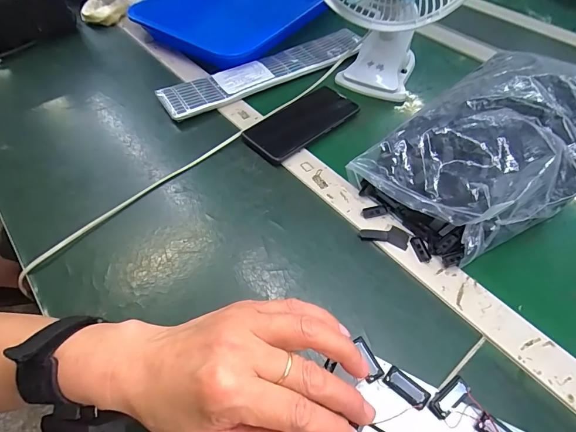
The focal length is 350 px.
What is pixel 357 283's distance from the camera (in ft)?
1.137

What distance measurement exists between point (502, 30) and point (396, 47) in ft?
0.940

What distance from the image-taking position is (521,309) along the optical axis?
334mm

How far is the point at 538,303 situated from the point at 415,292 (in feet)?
0.386

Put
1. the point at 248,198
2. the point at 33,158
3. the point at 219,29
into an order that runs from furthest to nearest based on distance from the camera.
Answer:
the point at 219,29 → the point at 33,158 → the point at 248,198

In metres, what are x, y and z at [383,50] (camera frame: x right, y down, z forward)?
(0.140, -0.243, 0.516)

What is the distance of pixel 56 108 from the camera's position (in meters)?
0.526

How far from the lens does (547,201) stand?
35.5 cm

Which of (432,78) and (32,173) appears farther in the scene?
(432,78)

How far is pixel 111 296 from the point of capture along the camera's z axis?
0.341 meters

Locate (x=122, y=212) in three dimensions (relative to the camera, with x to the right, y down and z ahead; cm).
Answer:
(-19.1, -0.4, 40.6)

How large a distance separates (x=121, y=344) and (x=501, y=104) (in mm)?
435

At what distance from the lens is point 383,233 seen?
37.9cm

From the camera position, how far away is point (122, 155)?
45.2cm

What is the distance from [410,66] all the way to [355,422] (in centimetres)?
52.5

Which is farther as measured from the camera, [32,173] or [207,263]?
[32,173]

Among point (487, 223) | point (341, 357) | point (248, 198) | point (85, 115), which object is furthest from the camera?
point (85, 115)

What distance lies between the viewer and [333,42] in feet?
1.950

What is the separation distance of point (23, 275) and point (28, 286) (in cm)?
1.3

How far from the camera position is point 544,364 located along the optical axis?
0.984 feet

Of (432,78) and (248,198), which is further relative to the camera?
(432,78)

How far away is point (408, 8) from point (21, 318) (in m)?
0.529

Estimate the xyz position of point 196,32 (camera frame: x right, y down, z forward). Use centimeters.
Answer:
(-23.7, -47.3, 90.7)
